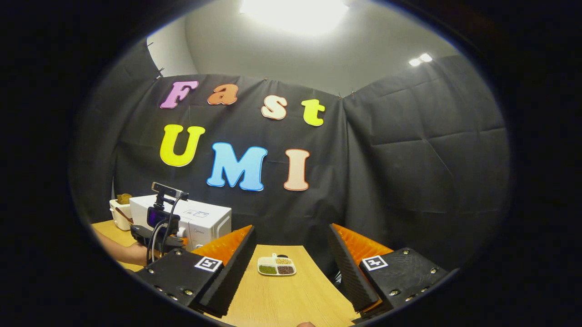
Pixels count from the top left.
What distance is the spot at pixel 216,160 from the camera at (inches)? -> Approximately 34.1 in
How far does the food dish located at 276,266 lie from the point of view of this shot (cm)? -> Approximately 50.1 cm
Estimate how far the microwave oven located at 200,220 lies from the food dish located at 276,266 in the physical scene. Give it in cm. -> Approximately 39.4 cm
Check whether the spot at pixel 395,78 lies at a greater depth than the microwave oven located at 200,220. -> Yep
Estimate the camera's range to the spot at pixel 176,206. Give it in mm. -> Approximately 449 mm
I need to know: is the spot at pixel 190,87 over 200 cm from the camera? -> Nope
